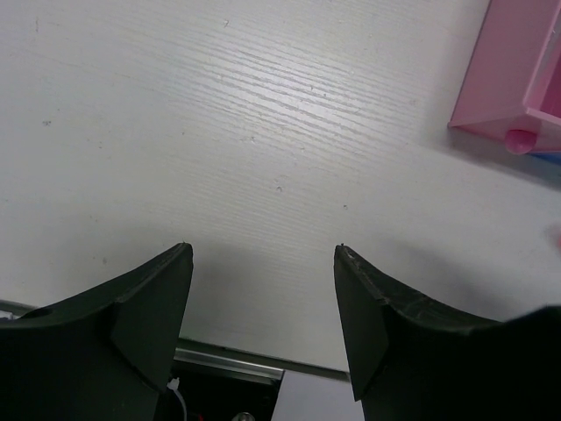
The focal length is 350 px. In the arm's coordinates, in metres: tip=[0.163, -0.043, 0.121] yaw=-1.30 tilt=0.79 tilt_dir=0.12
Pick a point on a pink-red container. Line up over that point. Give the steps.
Pink-red container: at (509, 100)
Where the gripper would land: (244, 219)
Error right in the picture: about 0.161 m
Error up in the picture: about 0.080 m
Picture right, in the arm's axes = (cos(yaw), sin(yaw)) = (cos(-1.30), sin(-1.30)) = (0.267, -0.964)
Picture up, in the arm's axes = (-sin(yaw), cos(yaw)) = (0.964, 0.267)
Move = error right * picture right + error up * picture up = 0.161 * (0.267, -0.964) + 0.080 * (0.964, 0.267) = (0.120, -0.134) m
Target = tip + move = (0.163, -0.043) + (0.120, -0.134) = (0.283, -0.177) m
Length of the move = sqrt(0.120^2 + (-0.134)^2) = 0.180 m
Already lined up (within 0.02 m)? 0.180 >= 0.02, so no
